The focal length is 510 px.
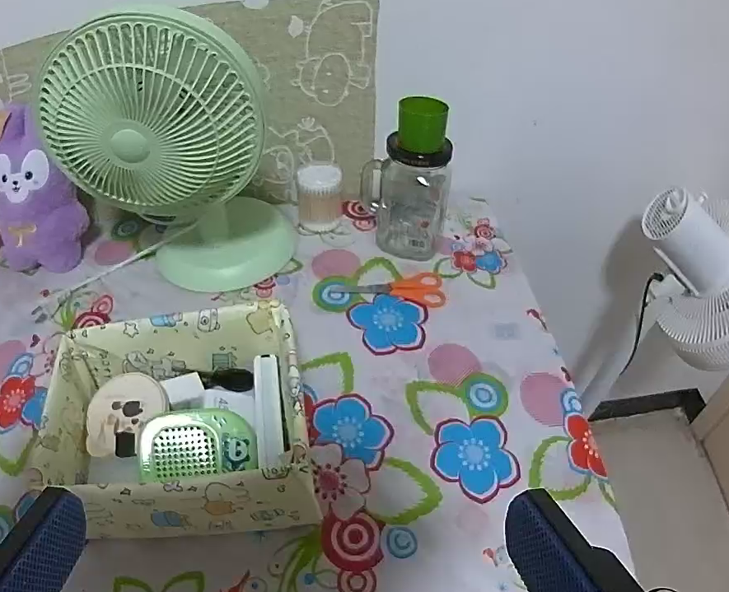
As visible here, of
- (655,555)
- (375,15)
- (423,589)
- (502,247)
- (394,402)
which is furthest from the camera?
(655,555)

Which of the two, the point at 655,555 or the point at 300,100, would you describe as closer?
the point at 300,100

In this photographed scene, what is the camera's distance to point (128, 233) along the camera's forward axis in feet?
2.068

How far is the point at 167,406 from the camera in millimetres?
374

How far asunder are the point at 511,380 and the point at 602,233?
467 mm

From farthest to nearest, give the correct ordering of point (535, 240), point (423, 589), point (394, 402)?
point (535, 240) > point (394, 402) > point (423, 589)

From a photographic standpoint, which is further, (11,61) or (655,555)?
(655,555)

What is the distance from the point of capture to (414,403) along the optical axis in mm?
455

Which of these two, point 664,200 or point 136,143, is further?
point 664,200

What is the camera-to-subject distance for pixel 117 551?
0.331 metres

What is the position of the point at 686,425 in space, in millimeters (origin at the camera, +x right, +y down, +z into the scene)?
(1001, 357, 1291)

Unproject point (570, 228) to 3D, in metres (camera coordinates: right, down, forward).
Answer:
(0.344, -0.117, 0.793)

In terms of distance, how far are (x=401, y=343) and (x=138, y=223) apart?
0.403m

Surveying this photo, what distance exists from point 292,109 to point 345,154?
0.094 metres

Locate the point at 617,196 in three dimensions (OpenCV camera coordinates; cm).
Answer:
(42.2, -17.2, 75.9)

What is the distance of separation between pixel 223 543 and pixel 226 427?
9.4cm

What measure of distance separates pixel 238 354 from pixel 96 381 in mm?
136

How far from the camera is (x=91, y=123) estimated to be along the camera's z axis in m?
0.356

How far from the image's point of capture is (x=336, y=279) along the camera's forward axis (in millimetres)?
573

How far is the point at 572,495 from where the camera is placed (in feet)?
1.285

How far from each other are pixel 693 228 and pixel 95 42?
72.0cm

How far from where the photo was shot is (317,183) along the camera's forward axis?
59.2 cm

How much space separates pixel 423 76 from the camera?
1.955 ft
